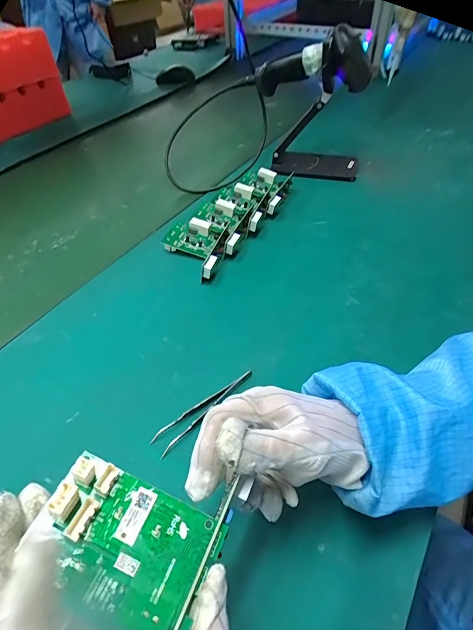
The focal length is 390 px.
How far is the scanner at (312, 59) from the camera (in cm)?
67.3
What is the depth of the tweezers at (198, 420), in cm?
37.0
